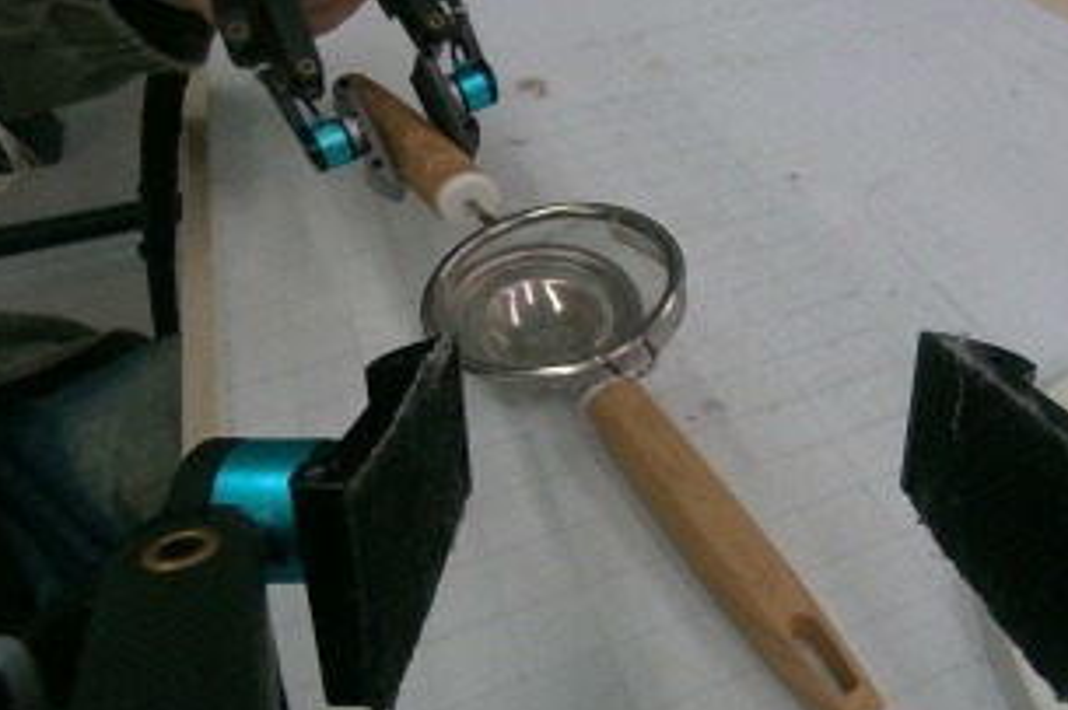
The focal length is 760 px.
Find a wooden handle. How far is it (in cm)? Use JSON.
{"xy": [737, 561], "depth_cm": 20.8}
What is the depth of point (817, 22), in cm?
47.1
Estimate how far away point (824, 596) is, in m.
0.218
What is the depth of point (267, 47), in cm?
24.5
